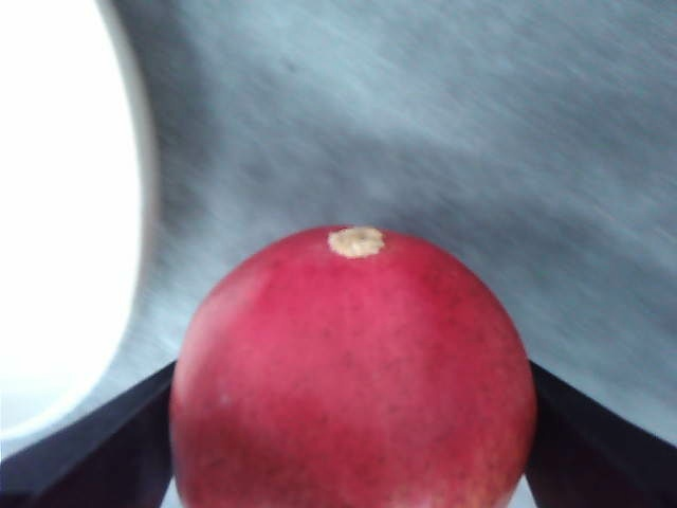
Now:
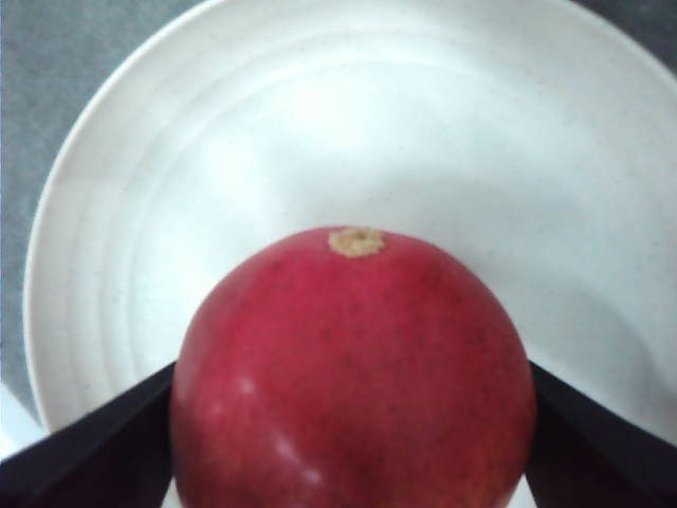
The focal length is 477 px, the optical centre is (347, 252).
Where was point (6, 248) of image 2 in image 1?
out of view
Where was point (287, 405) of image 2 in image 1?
moved
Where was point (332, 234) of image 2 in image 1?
moved
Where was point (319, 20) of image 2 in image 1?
out of view
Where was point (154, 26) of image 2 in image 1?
out of view
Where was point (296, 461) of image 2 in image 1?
moved
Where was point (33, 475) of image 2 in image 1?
on the gripper
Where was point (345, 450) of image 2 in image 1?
moved
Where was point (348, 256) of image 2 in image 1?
moved
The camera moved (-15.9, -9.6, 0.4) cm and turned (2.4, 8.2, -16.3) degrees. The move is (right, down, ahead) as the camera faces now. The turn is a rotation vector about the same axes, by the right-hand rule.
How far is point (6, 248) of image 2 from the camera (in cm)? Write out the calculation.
In image 1: out of view, so can't triangulate
Depth by eye ≈ 17.5 cm
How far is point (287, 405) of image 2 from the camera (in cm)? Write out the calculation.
In image 1: it moved, so can't triangulate
Depth by eye ≈ 7.4 cm
